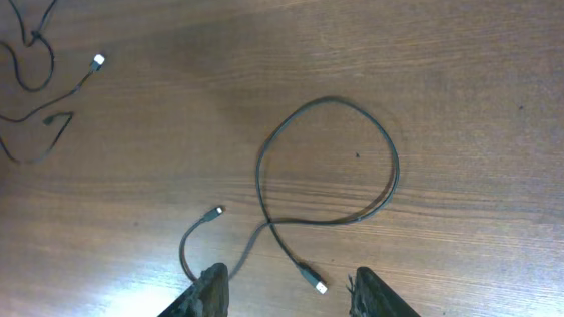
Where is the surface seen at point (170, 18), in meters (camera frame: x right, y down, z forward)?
(-0.174, -0.219, 0.516)

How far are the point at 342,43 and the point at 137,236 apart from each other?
0.433 metres

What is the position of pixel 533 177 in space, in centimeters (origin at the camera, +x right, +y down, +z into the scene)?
(26.3, 1.9, 32.7)

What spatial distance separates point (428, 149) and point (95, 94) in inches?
21.51

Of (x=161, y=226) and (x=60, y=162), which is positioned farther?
(x=60, y=162)

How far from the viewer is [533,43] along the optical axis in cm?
32.9

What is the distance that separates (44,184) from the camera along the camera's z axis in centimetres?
63.0

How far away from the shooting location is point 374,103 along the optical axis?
0.392m

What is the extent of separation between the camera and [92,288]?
1.895 ft

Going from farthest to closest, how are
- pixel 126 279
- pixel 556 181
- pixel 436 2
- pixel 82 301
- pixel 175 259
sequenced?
1. pixel 82 301
2. pixel 126 279
3. pixel 175 259
4. pixel 436 2
5. pixel 556 181

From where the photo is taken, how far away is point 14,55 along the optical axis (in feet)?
2.194

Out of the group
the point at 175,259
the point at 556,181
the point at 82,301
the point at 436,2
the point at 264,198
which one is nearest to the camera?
the point at 556,181

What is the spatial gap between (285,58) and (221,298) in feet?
1.290

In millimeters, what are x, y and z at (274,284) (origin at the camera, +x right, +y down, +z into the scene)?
(-9, 172, 441)

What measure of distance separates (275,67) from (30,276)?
0.630m

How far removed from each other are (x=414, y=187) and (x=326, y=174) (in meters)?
0.107

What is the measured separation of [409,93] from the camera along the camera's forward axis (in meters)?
0.377

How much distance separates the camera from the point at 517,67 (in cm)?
33.4

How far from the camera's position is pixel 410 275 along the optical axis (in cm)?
37.4

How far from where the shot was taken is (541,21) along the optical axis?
327mm

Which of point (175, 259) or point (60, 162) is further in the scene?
point (60, 162)

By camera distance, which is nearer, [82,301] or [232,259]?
[232,259]

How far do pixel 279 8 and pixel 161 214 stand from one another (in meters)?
0.354
